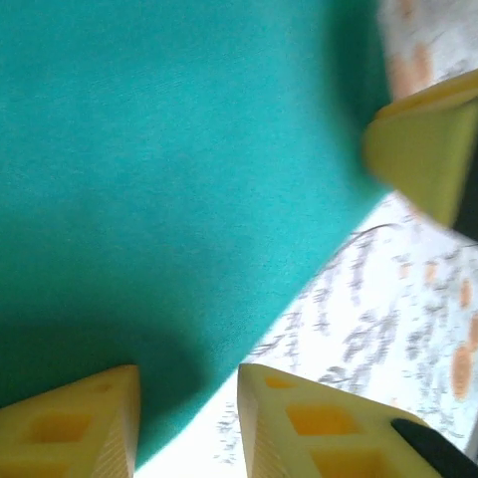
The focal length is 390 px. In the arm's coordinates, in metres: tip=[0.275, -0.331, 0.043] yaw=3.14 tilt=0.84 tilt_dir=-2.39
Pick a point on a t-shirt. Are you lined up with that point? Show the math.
T-shirt: pixel (108, 179)
Going straight down, the gripper lands at: (177, 377)
Offset right in the picture: about -0.022 m
Offset up in the picture: about 0.046 m
Picture right, in the arm's axes = (cos(yaw), sin(yaw)) = (cos(3.14), sin(3.14)) = (-1.000, 0.002)
Picture up, in the arm's axes = (-sin(yaw), cos(yaw)) = (-0.002, -1.000)
Move = offset right * picture right + offset up * picture up = -0.022 * (-1.000, 0.002) + 0.046 * (-0.002, -1.000) = (0.022, -0.046) m
Target = tip + move = (0.275, -0.331) + (0.022, -0.046) = (0.297, -0.377) m
Length of the move = sqrt(0.022^2 + (-0.046)^2) = 0.051 m
Lined up (within 0.02 m)? 0.051 >= 0.02, so no
